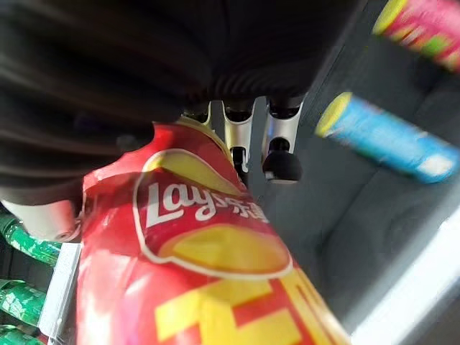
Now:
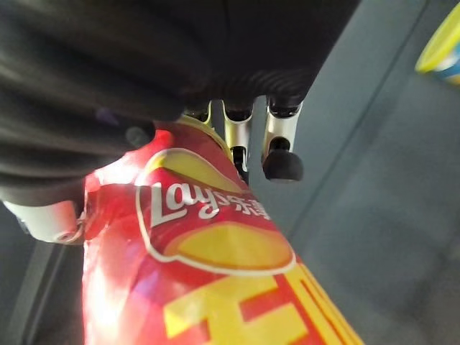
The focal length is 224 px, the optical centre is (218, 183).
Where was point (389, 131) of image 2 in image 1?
[315, 146]
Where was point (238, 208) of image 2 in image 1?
on the gripper
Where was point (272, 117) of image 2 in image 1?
on the gripper
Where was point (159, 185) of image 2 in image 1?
moved
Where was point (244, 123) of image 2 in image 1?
on the gripper
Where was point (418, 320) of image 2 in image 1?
[328, 257]
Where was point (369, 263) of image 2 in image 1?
[305, 226]
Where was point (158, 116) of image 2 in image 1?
on the gripper
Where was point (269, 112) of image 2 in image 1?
on the gripper
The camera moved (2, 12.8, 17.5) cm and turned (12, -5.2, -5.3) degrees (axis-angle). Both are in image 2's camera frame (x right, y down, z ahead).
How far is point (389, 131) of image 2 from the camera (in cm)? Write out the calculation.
In image 1: (315, 146)
Lens distortion: small
Without the rotation = (315, 146) rotated by (-12, 5.2, 5.3) degrees = (340, 203)
Parallax in y = 203 - 131 = 72 px
Pixels from centre = 203 - 183 = 20 px
Depth = (focal length * move down - pixels from centre * move ahead) / parallax = (224 * 12.8 - 20 * 17.5) / 72 = (2867.2 - 350) / 72 = 2517.2 / 72 = 35.0 cm
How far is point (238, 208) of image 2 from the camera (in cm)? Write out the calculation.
In image 1: it moves with the camera, so can't triangulate
Estimated depth ≈ 8.4 cm
